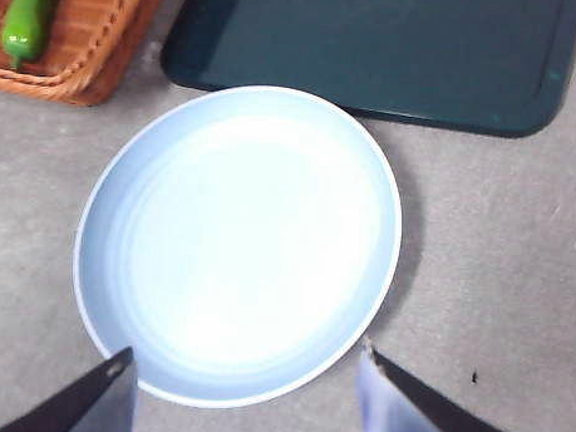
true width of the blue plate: 19.8 cm
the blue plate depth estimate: 35.1 cm
